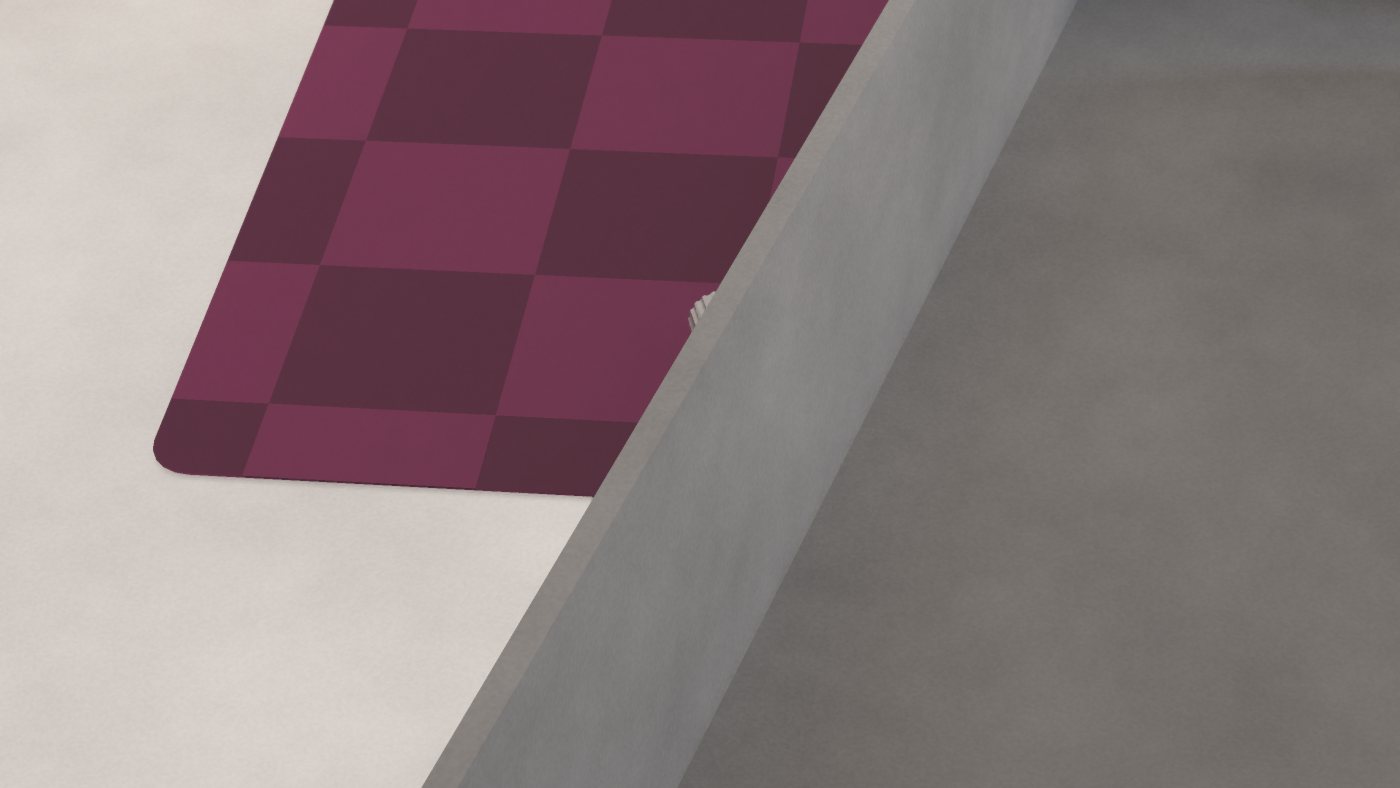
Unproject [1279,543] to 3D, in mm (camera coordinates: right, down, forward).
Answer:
(101, 26, 538)

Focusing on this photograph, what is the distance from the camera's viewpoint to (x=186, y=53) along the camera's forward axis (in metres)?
0.679

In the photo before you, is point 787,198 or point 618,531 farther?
point 787,198

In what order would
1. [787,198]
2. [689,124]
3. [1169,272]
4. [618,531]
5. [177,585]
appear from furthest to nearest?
[689,124] → [1169,272] → [177,585] → [787,198] → [618,531]

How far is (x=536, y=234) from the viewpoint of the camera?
62.1 cm

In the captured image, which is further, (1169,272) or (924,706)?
(1169,272)

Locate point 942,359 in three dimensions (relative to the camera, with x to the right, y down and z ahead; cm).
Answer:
(4.6, -0.6, 58.1)

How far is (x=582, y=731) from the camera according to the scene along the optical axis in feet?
1.464

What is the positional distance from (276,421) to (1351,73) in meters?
0.239

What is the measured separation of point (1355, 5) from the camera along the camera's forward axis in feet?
2.198

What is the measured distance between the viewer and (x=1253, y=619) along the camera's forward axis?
52.3cm

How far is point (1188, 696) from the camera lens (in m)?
0.510

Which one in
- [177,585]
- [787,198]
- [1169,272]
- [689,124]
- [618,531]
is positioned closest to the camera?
[618,531]

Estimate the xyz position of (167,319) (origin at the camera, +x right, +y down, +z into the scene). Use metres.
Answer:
(-0.104, -0.015, 0.605)

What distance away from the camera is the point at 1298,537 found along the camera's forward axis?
21.21 inches

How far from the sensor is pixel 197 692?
52.4 cm

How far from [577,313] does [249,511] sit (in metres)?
0.080

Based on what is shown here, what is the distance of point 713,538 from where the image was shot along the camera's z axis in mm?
490

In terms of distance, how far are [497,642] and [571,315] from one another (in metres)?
0.091

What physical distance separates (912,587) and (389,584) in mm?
92

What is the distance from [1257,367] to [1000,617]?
8.4 centimetres

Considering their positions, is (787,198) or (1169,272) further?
(1169,272)

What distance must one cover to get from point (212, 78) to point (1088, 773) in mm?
275
